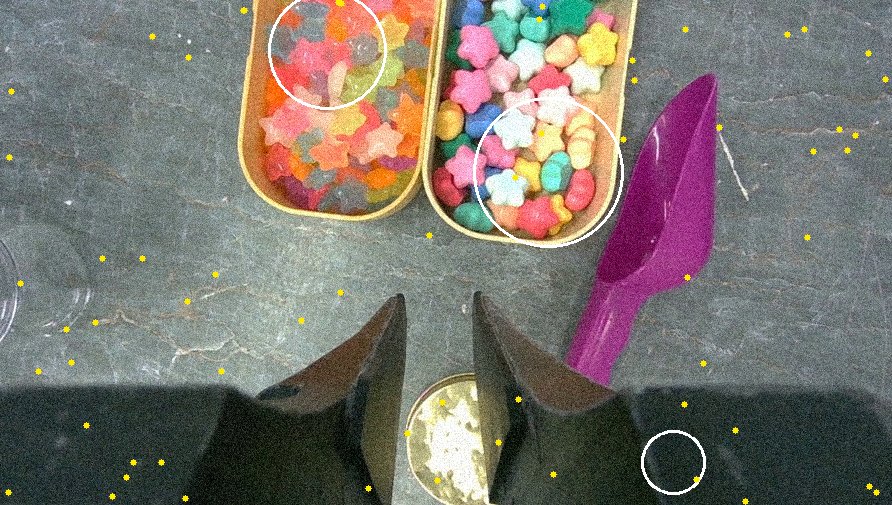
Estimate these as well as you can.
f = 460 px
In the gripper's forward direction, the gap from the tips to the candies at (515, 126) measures 13.3 centimeters.
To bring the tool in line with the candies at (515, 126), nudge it right.
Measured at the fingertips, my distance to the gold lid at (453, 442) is 16.3 centimeters.
